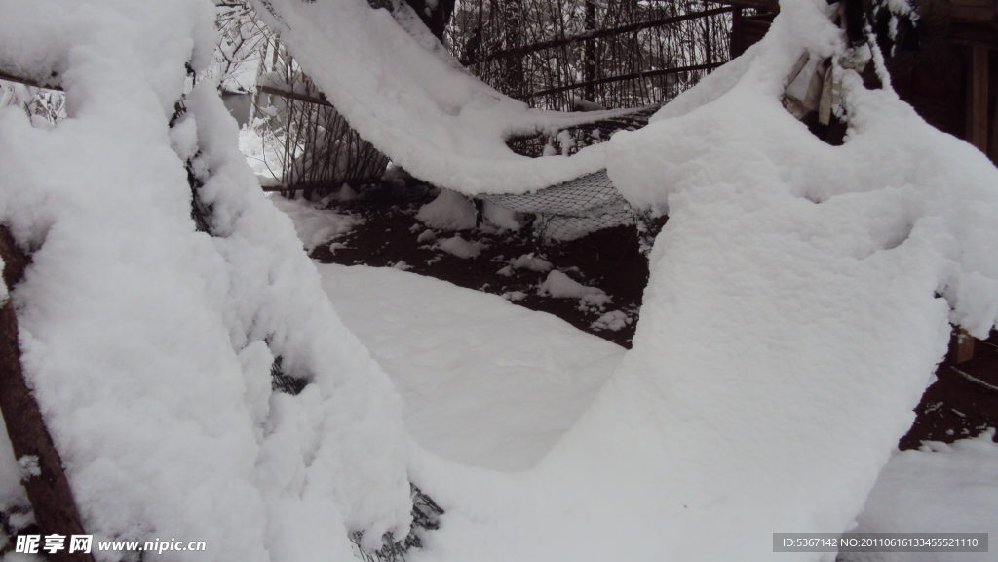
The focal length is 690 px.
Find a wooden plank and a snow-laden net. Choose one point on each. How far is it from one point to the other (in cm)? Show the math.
Wooden plank: pixel (594, 36), depth ≈ 312.7 cm
Snow-laden net: pixel (572, 206), depth ≈ 216.5 cm
Difference across the image ≈ 90.3 cm
Depth difference = 312.7 - 216.5 = 96.2 cm
Straight-line distance = √(difference across the image² + depth difference²) = √(90.3² + 96.2²) = 131.9 cm
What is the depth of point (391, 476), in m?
1.091
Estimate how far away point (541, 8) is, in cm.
323.8
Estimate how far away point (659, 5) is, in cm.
311.7
